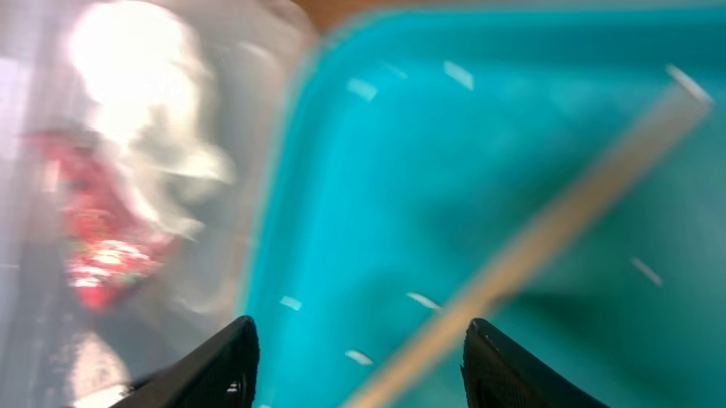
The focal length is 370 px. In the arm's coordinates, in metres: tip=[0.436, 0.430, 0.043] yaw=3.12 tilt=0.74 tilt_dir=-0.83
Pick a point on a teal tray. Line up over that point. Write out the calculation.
Teal tray: at (465, 103)
Going straight down, the gripper lands at: (426, 308)
Gap right in the image ≈ 0.015 m
Gap up in the image ≈ 0.073 m
Image right, in the arm's axes = (cos(yaw), sin(yaw)) = (cos(3.12), sin(3.12)) = (-1.000, 0.022)
Image up, in the arm's axes = (-sin(yaw), cos(yaw)) = (-0.022, -1.000)
Move = gap right * image right + gap up * image up = 0.015 * (-1.000, 0.022) + 0.073 * (-0.022, -1.000) = (-0.017, -0.073) m
Target = tip + move = (0.436, 0.430) + (-0.017, -0.073) = (0.419, 0.357) m
Distance to move = sqrt((-0.017)^2 + (-0.073)^2) = 0.075 m
Lined up to begin with (within 0.02 m)? 0.075 >= 0.02, so no
